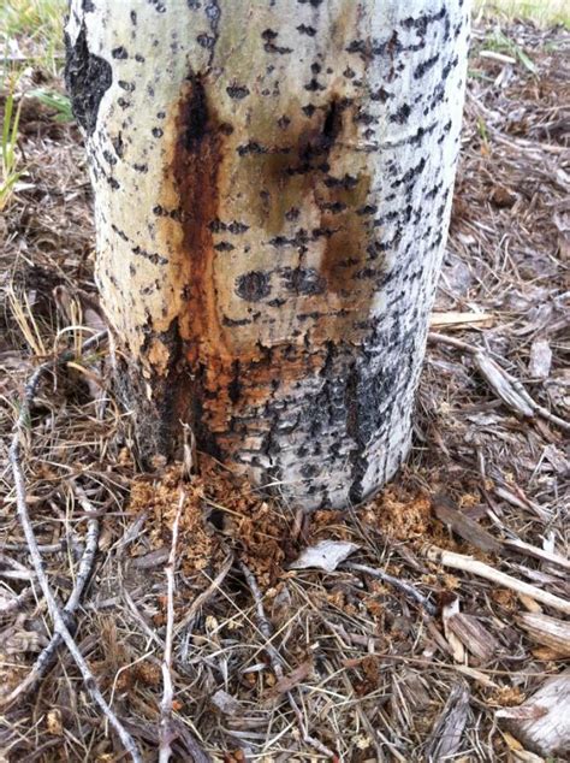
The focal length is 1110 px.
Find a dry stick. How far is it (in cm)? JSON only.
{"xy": [275, 656], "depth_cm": 64.4}
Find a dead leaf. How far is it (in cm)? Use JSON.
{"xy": [325, 555], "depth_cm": 68.7}
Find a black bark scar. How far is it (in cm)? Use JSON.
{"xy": [85, 81], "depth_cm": 58.6}
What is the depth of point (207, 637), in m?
0.645
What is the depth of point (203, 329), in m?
0.626
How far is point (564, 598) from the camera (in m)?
0.693
